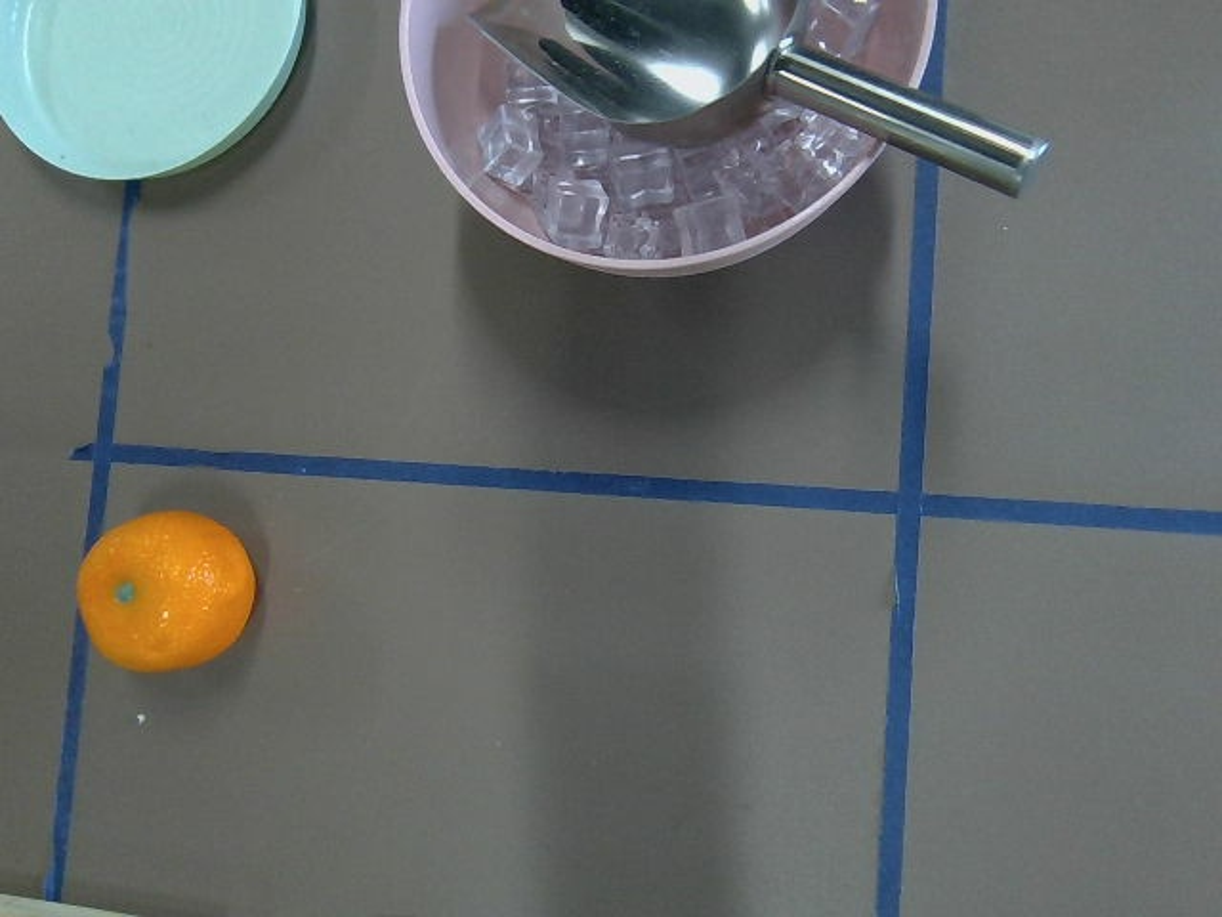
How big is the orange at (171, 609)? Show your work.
Physical size ~ 7.3 cm
Endpoints: (147, 514), (186, 668)
Size in the image = sqrt((186 - 147)**2 + (668 - 514)**2) = 159 px
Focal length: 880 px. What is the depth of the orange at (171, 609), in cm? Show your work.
Distance from the camera = focal length * physical size / size in the image = 880 * 7.3 / 159 = 40.4 cm
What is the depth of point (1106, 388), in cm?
38.3
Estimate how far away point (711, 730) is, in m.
0.40
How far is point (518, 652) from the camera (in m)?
0.42
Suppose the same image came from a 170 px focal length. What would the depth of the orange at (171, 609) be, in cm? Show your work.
Distance from the camera = focal length * physical size / size in the image = 170 * 7.3 / 159 = 7.8 cm
